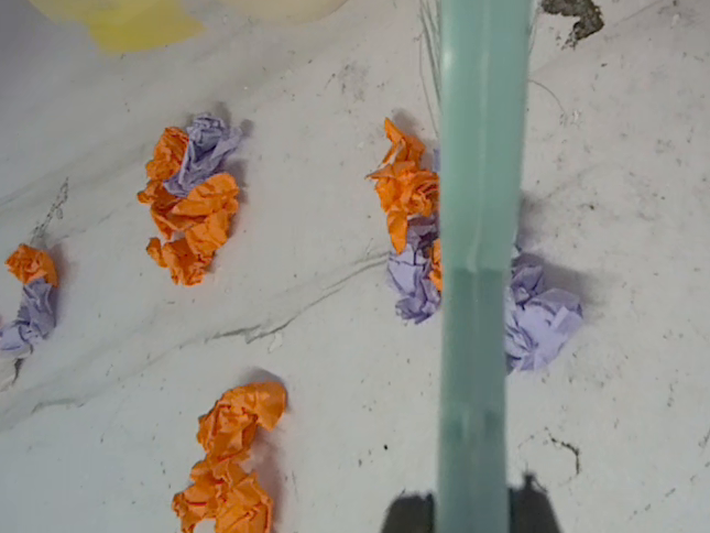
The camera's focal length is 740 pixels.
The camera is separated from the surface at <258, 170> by 16.1 inches.
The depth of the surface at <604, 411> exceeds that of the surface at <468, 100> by 7.7 inches.
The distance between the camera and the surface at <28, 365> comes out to 20.2 inches.
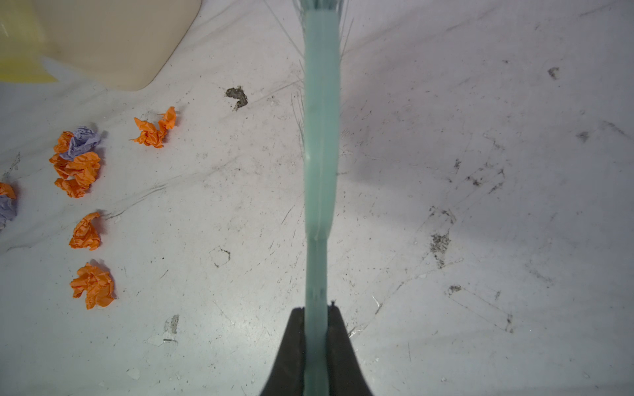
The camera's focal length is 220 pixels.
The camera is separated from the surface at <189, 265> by 9.6 inches.
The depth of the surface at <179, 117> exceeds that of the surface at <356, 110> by 1.9 inches.
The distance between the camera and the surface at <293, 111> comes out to 9.5 inches.
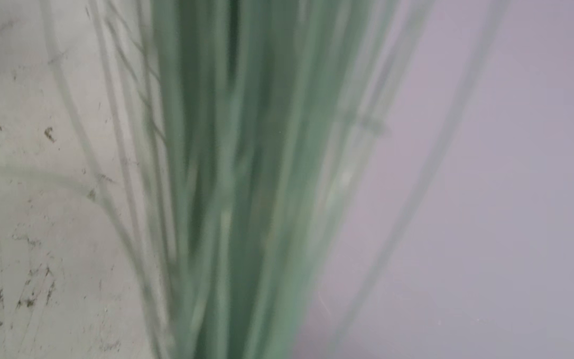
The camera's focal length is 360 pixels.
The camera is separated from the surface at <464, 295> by 21.2 inches.
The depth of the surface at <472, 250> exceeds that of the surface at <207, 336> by 17.6 inches.
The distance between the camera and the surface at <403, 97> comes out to 20.0 inches.
